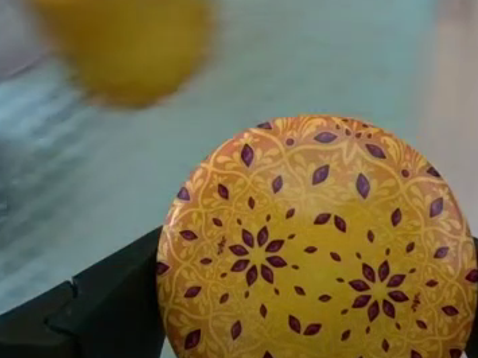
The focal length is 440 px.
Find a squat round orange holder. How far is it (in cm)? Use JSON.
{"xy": [317, 264], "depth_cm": 7.9}
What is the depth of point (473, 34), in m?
0.302
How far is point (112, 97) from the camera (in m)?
0.173
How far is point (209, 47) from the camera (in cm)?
17.4
